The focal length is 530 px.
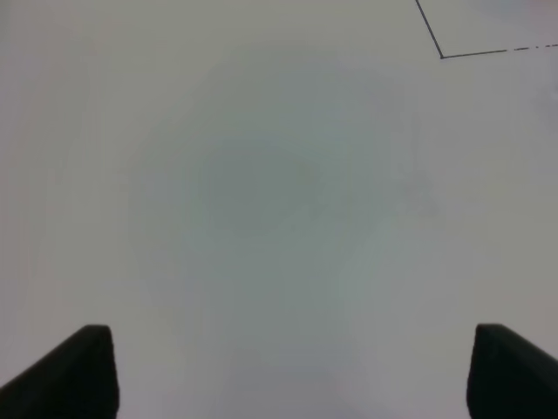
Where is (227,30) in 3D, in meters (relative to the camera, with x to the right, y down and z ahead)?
(-0.056, -0.182, 0.530)

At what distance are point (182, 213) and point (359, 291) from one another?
14.7 centimetres

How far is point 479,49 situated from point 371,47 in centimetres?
10.6

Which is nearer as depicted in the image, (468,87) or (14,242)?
(14,242)

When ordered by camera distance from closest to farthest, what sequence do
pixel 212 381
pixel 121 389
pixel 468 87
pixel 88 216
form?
pixel 121 389, pixel 212 381, pixel 88 216, pixel 468 87

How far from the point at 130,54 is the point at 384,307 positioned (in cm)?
33.0

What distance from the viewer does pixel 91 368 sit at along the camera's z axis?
108 millimetres

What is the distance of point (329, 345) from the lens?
1.178 feet

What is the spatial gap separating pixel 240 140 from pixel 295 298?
15.1 centimetres

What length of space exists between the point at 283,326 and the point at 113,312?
0.380ft

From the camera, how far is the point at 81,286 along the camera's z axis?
36.9 centimetres

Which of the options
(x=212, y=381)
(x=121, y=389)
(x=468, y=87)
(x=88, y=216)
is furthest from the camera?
(x=468, y=87)

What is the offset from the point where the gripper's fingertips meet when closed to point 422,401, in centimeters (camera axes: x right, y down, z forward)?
(2.4, 0.8, -1.7)

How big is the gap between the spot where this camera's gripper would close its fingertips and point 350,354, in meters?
0.244

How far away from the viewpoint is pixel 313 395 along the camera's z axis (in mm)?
340

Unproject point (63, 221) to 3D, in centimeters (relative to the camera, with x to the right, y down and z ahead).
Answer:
(-16.4, 0.6, 39.7)

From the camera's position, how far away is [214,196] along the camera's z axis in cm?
41.9

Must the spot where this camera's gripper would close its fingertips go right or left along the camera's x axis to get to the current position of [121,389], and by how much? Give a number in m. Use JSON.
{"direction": "left", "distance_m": 0.032}

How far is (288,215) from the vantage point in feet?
1.360

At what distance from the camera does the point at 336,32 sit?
1.758ft

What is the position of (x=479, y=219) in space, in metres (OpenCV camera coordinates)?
(0.154, 0.005, 0.420)

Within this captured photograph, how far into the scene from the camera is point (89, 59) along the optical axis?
1.622 feet

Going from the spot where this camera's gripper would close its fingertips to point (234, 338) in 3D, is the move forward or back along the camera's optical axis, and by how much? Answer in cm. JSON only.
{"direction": "forward", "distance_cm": 23.4}

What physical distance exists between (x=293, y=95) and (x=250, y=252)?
0.168 m

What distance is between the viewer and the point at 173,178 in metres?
0.426

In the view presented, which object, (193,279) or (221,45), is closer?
(193,279)

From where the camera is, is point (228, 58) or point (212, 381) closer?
point (212, 381)
